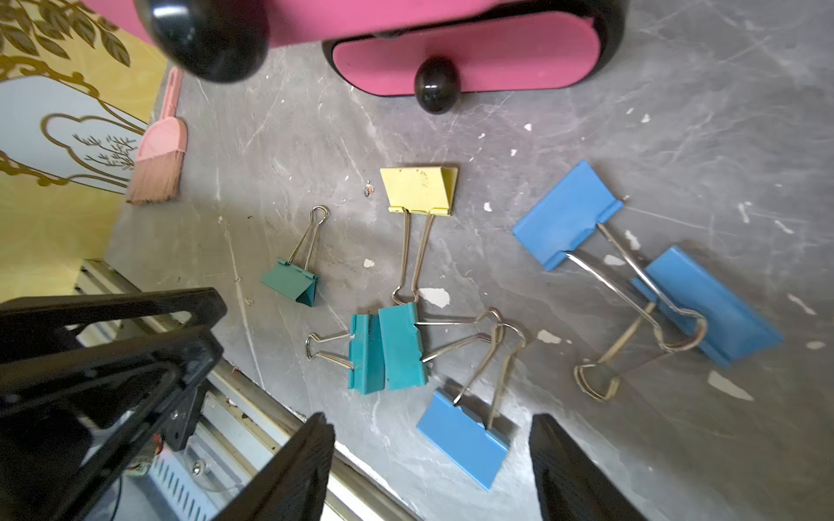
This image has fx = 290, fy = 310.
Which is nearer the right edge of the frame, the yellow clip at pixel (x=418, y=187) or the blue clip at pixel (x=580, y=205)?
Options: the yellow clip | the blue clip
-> the blue clip
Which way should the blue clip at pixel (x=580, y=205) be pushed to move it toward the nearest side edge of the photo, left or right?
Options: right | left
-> right
